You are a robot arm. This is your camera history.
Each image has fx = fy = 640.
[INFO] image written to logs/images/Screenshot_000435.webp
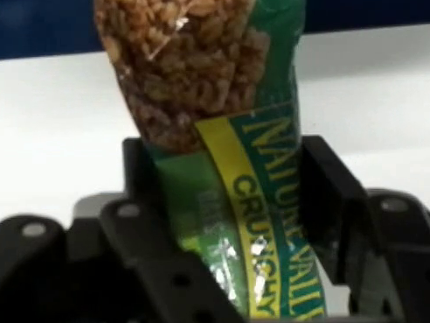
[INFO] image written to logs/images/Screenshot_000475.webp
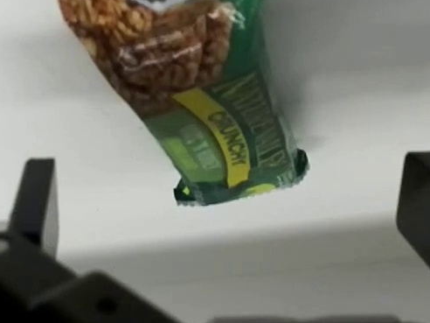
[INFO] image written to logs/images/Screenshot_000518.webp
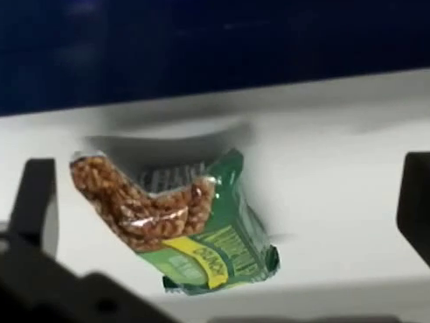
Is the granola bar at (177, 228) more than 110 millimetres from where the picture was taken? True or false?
true
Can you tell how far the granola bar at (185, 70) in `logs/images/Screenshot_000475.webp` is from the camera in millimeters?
169 millimetres
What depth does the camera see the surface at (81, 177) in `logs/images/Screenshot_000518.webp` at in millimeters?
194 millimetres
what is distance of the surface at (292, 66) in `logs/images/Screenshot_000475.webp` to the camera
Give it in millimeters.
209 millimetres
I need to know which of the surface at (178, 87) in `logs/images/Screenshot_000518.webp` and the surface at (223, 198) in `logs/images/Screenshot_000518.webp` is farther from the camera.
the surface at (223, 198) in `logs/images/Screenshot_000518.webp`
